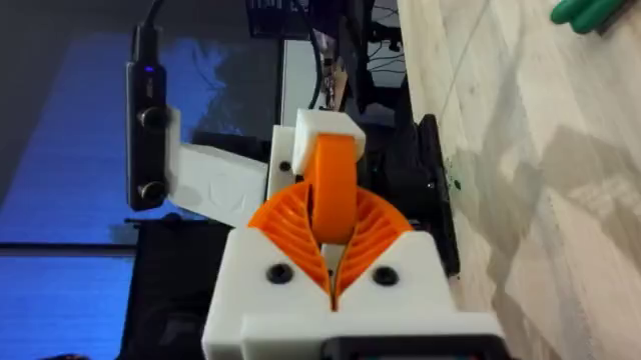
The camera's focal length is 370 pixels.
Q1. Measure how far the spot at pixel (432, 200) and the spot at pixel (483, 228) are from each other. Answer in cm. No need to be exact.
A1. 8 cm

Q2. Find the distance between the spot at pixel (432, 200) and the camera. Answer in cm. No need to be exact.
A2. 42 cm

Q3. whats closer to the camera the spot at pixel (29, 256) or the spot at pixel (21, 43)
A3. The spot at pixel (29, 256)

